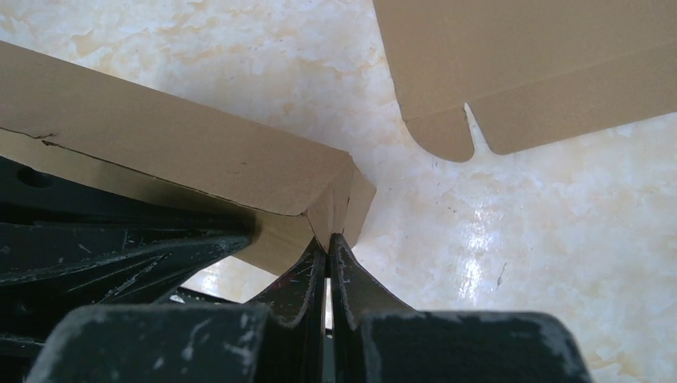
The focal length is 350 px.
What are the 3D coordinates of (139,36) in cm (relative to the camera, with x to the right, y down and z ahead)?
(-22.5, -17.8, 38.6)

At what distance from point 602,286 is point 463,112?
0.649 feet

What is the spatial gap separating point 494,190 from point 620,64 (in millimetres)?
148

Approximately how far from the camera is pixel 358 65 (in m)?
0.343

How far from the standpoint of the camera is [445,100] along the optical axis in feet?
1.071

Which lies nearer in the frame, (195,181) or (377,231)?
(195,181)

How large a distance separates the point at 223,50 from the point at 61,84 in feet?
0.799

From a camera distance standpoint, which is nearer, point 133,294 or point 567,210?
point 133,294

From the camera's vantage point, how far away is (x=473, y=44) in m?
0.322

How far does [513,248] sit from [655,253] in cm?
11.6

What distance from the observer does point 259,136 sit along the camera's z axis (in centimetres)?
15.1

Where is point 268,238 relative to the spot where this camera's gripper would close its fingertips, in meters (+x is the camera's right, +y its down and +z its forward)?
(-0.029, 0.000, 0.012)

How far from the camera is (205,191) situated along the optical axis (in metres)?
0.122

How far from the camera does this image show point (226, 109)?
0.366m

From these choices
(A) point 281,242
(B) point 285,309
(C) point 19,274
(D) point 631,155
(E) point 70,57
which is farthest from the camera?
(E) point 70,57

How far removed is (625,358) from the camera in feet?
0.976

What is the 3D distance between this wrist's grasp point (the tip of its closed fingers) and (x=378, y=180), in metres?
0.196

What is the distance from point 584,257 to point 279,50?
352 mm

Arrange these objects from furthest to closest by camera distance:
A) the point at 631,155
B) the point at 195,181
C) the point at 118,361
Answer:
1. the point at 631,155
2. the point at 195,181
3. the point at 118,361

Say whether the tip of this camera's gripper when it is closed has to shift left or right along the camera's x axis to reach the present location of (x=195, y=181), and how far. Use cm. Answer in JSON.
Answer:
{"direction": "left", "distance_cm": 4.8}

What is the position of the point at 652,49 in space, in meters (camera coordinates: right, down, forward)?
(0.264, -0.121, 0.287)

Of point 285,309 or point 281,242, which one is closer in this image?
point 285,309

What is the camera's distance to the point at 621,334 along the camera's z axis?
0.298 metres

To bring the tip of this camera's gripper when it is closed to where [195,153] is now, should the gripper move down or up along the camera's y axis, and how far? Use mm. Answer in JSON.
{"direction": "up", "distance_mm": 36}

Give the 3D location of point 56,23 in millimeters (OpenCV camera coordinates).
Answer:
(-335, -202, 405)

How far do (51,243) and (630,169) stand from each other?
398mm

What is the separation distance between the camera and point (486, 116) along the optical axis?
31.9cm
